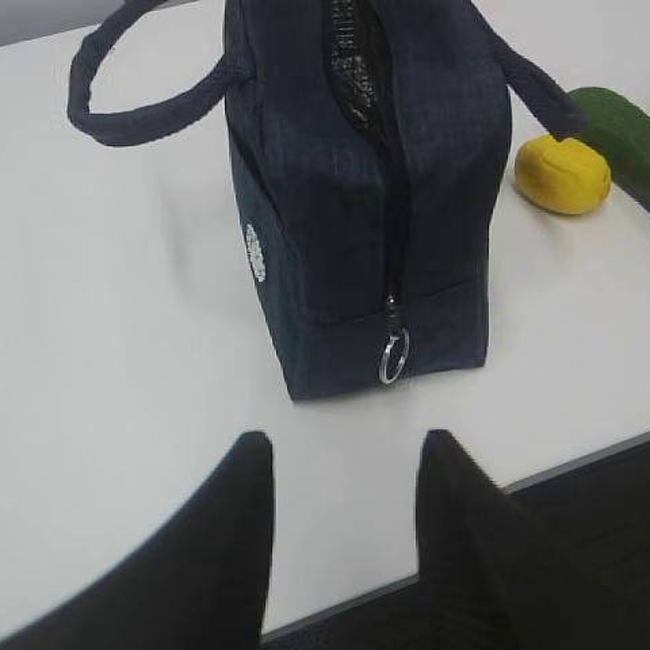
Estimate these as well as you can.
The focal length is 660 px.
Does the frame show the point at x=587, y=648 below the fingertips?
Yes.
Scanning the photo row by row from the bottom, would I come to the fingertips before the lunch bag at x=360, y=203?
Yes.
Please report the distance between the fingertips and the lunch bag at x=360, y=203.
Measured at the fingertips, my distance to the lunch bag at x=360, y=203 is 15.3 centimetres.
